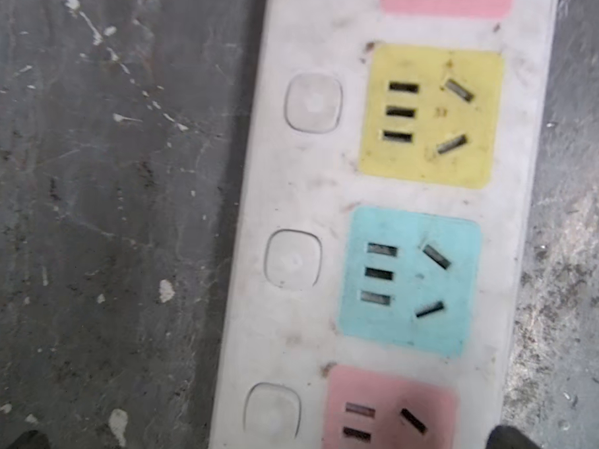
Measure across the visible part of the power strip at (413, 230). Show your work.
True size ≈ 7.5 cm
Edges: (241, 208), (522, 245)
Apparent size = √((522 - 241)² + (245 - 208)²) = 283 px
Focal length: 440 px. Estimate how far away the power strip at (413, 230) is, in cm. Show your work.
Depth = focal length · true size / apparent size = 440 · 7.5 / 283 = 11.7 cm
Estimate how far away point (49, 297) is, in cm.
17.7
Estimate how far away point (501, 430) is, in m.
0.090
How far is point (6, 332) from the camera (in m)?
0.181
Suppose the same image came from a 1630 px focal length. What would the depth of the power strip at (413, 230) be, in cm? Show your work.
Depth = focal length · true size / apparent size = 1630 · 7.5 / 283 = 43.2 cm
